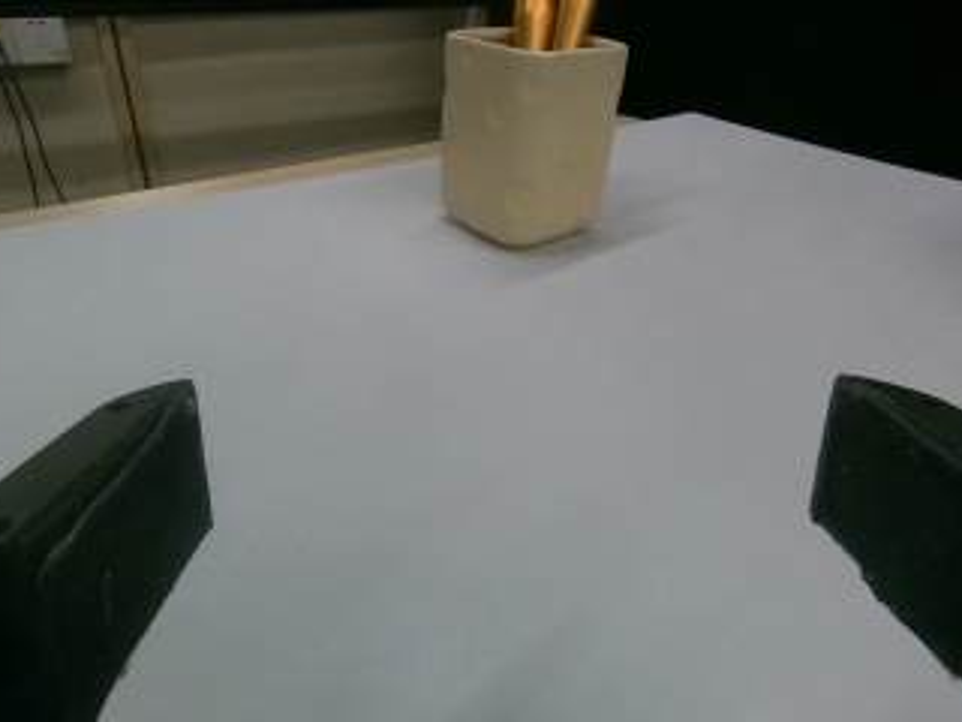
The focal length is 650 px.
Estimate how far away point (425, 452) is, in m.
0.238
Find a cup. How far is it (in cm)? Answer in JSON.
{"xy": [530, 97], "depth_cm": 33.2}
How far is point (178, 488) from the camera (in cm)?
8.4
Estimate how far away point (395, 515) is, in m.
0.212
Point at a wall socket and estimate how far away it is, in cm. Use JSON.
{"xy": [31, 37], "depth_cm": 117.6}
